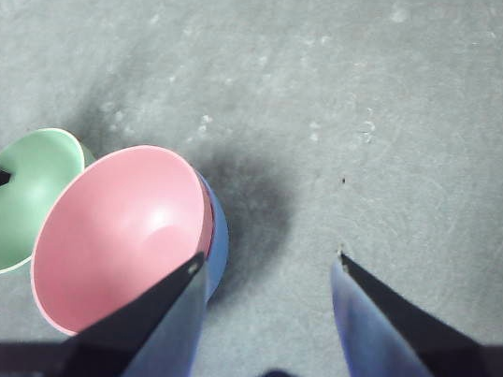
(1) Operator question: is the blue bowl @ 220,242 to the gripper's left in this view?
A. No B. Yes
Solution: B
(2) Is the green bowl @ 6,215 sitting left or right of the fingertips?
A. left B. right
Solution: A
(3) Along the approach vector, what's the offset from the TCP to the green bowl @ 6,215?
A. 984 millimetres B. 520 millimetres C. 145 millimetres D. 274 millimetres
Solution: D
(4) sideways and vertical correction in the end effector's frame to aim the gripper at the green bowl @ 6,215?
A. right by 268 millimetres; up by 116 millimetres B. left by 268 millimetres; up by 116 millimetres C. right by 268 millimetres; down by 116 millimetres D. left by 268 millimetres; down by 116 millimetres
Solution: D
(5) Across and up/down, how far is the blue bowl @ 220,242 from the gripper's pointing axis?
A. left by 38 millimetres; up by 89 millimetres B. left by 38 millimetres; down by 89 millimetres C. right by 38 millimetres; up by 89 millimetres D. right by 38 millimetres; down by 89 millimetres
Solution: B
